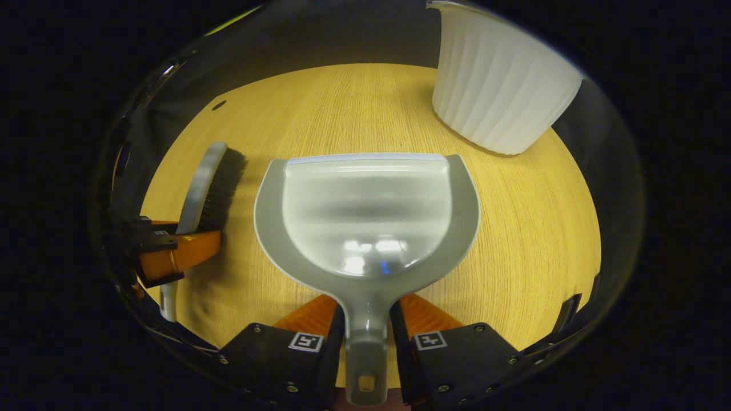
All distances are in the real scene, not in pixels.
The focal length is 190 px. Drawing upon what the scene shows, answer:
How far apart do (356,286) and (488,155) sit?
9.08 inches

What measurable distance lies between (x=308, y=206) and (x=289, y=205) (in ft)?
0.06

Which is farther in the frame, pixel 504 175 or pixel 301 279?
pixel 504 175

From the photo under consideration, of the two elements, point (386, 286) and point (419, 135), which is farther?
point (419, 135)

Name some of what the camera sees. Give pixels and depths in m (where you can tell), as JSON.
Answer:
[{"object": "grey dustpan", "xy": [365, 217], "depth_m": 0.159}, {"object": "white ribbed garbage bin", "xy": [497, 85]}]

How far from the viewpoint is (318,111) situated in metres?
0.22

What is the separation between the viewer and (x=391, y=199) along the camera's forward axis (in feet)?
0.53

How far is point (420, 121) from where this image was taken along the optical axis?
0.21 m

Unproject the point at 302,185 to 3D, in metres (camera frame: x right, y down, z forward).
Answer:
(-0.062, -0.027, 0.168)

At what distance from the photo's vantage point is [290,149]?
0.630 feet

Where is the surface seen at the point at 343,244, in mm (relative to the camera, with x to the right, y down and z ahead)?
(-20, 33, 152)

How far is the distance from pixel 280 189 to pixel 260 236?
62mm

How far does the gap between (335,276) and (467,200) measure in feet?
0.44

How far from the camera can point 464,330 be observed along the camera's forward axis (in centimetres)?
6.3

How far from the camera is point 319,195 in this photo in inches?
6.50

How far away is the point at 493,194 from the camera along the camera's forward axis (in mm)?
172

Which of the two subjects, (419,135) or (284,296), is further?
(419,135)

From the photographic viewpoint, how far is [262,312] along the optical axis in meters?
0.13
